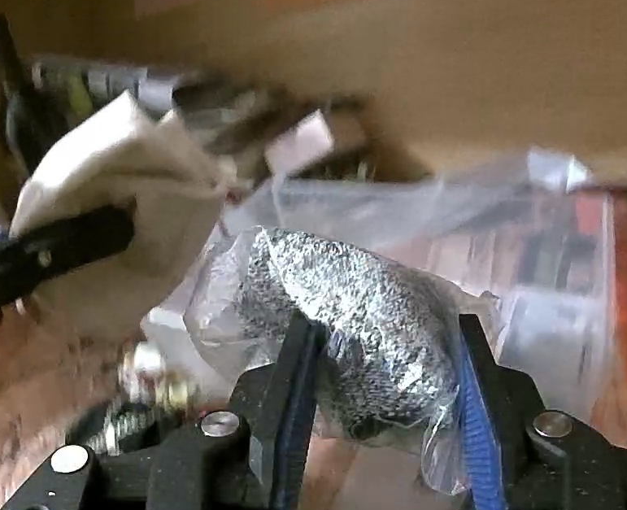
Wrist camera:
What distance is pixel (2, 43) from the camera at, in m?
around 0.361 meters

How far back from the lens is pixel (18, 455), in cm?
around 29.3 centimeters

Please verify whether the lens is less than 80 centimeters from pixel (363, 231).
yes

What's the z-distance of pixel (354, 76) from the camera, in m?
around 0.456 meters

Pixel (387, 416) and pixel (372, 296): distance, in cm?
around 2.9 centimeters

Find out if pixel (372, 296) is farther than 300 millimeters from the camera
no

